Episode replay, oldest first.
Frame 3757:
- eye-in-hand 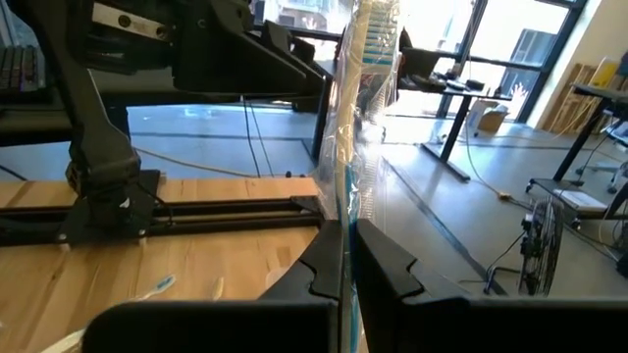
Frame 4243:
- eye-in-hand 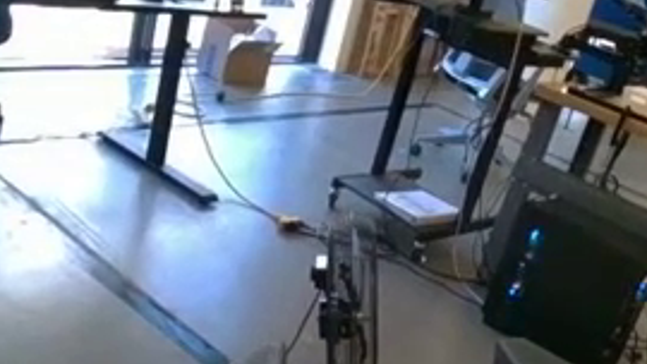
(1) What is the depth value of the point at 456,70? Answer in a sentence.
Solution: The distance from the camera to the point at 456,70 is 4.31 m.
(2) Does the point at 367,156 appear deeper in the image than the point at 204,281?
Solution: Yes.
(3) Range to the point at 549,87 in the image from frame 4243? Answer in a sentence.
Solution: The range from the camera to the point at 549,87 in the image from frame 4243 is 2.89 m.
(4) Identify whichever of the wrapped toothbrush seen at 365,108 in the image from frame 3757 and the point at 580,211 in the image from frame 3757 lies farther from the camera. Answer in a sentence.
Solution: Between the point at 580,211 in the image from frame 3757 and the wrapped toothbrush seen at 365,108 in the image from frame 3757, the one that lies farther from the camera is the point at 580,211 in the image from frame 3757.
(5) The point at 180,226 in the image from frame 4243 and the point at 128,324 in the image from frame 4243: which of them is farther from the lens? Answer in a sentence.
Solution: Of the point at 180,226 in the image from frame 4243 and the point at 128,324 in the image from frame 4243, the one farther from the camera is the point at 180,226 in the image from frame 4243.
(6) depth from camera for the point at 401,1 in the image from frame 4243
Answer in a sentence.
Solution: The point at 401,1 in the image from frame 4243 has a depth from the camera of 3.13 m.
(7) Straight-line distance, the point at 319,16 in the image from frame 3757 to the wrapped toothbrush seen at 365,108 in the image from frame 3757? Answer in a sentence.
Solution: The point at 319,16 in the image from frame 3757 and the wrapped toothbrush seen at 365,108 in the image from frame 3757 sit about 3.64 m from each other.
